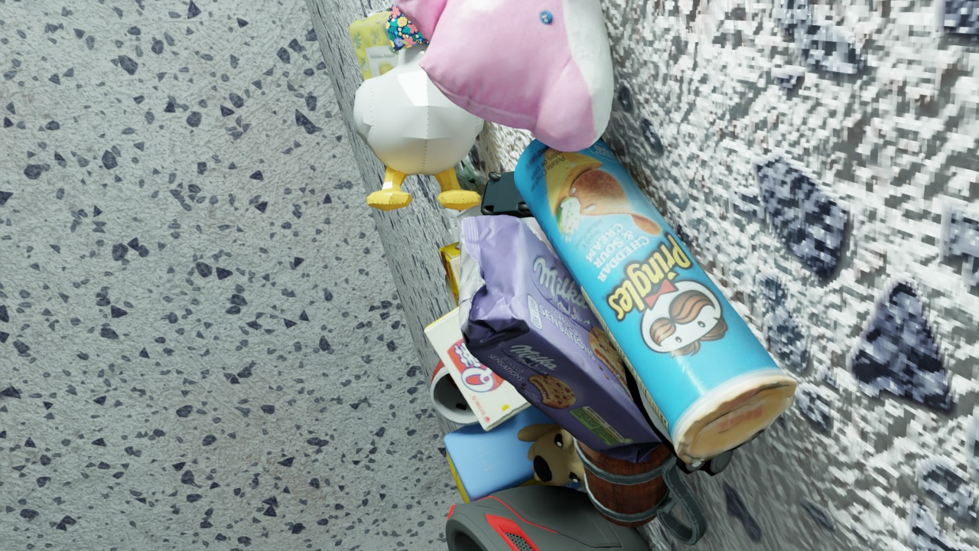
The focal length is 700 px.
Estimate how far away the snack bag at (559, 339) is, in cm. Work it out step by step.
Edges: (476, 215), (620, 459)
Physical size parallel to the image plane ≈ 19.7 cm
Size in pixels = √((620 − 476)² + (459 − 215)²) = 283 px
Depth = focal length × physical size ÷ size in pixels = 700 × 19.7 ÷ 283 = 48.7 cm
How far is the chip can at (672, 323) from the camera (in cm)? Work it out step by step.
Edges: (524, 150), (753, 439)
Physical size parallel to the image plane ≈ 22.9 cm
Size in pixels = √((753 − 524)² + (439 − 150)²) = 369 px
Depth = focal length × physical size ÷ size in pixels = 700 × 22.9 ÷ 369 = 43.4 cm
